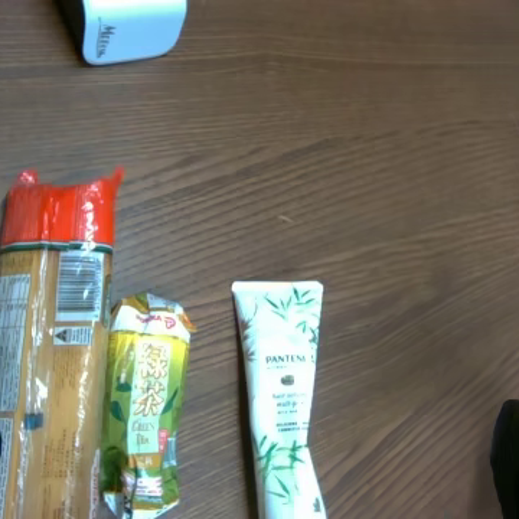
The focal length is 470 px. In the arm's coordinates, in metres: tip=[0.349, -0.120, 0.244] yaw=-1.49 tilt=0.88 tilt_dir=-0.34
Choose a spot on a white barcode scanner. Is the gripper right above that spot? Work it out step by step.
White barcode scanner: at (126, 29)
Spot straight below the gripper: (65, 418)
Gap right in the picture ≈ 0.003 m
Gap up in the picture ≈ 0.291 m
Picture right, in the arm's axes = (cos(yaw), sin(yaw)) = (cos(-1.49), sin(-1.49)) = (0.081, -0.997)
Picture up, in the arm's axes = (-sin(yaw), cos(yaw)) = (0.997, 0.081)
Move = gap right * picture right + gap up * picture up = 0.003 * (0.081, -0.997) + 0.291 * (0.997, 0.081) = (0.290, 0.021) m
Goal = tip + move = (0.349, -0.120) + (0.290, 0.021) = (0.639, -0.099) m
Length of the move = sqrt(0.290^2 + 0.021^2) = 0.291 m
Lined up (within 0.02 m)? 0.291 >= 0.02, so no
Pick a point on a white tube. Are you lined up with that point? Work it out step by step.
White tube: at (280, 304)
Spot straight below the gripper: (65, 418)
Gap right in the picture ≈ 0.152 m
Gap up in the picture ≈ 0.089 m
Picture right, in the arm's axes = (cos(yaw), sin(yaw)) = (cos(-1.49), sin(-1.49)) = (0.081, -0.997)
Picture up, in the arm's axes = (-sin(yaw), cos(yaw)) = (0.997, 0.081)
Move = gap right * picture right + gap up * picture up = 0.152 * (0.081, -0.997) + 0.089 * (0.997, 0.081) = (0.101, -0.144) m
Goal = tip + move = (0.349, -0.120) + (0.101, -0.144) = (0.450, -0.264) m
Length of the move = sqrt(0.101^2 + (-0.144)^2) = 0.176 m
Lined up (within 0.02 m)? 0.176 >= 0.02, so no
